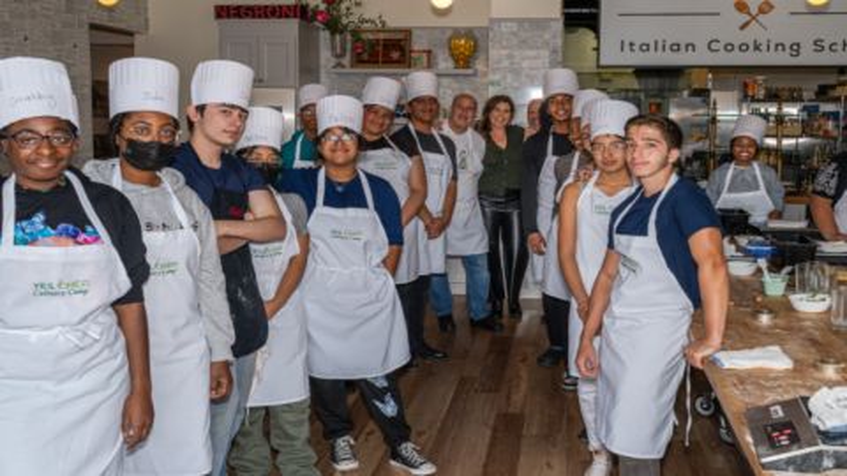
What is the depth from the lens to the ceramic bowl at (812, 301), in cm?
285.2
